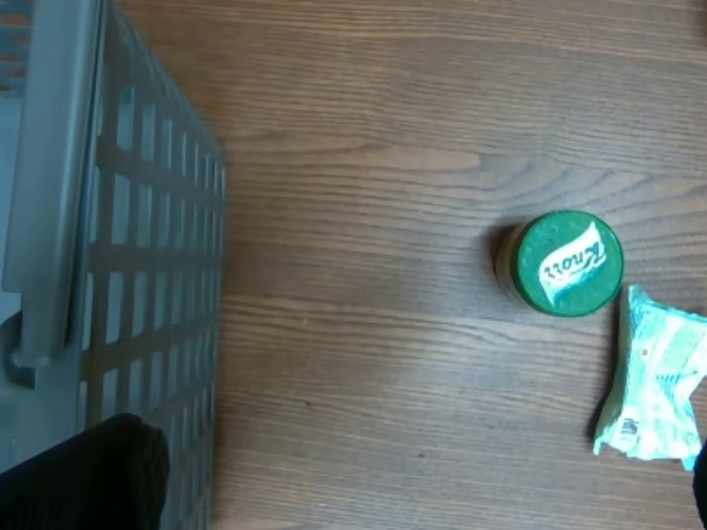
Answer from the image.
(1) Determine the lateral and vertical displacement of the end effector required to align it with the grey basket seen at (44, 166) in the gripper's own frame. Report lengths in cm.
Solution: 9.9 cm to the left; 2.6 cm up
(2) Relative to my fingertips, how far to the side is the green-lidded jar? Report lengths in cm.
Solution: 8.0 cm to the right
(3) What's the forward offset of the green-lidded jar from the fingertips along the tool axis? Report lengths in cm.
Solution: 22.8 cm
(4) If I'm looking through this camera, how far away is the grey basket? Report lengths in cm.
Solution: 14.8 cm
